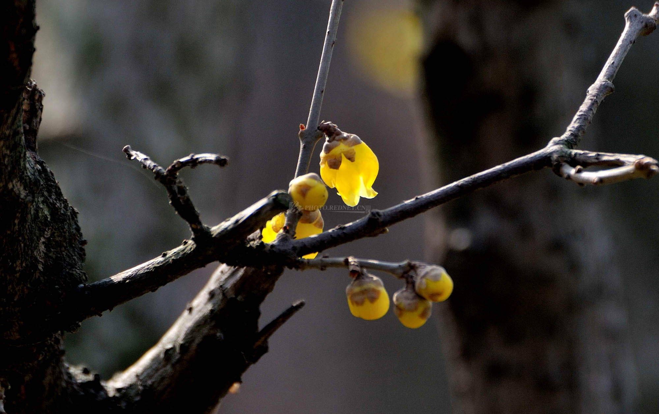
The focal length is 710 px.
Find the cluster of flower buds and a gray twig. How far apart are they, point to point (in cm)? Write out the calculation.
Cluster of flower buds: at (403, 298), depth ≈ 17.0 cm
Gray twig: at (357, 261), depth ≈ 17.1 cm
Difference across the image ≈ 1.4 cm
Depth difference = 17.1 − 17.0 = 0.1 cm
Straight-line distance = √(difference across the image² + depth difference²) = √(1.4² + 0.1²) = 1.4 cm
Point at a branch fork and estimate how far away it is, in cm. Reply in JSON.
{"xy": [178, 184], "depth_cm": 14.9}
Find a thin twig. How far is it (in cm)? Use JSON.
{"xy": [417, 205], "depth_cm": 15.8}
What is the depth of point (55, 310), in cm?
17.1
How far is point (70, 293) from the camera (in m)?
0.17
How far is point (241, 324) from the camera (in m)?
0.20
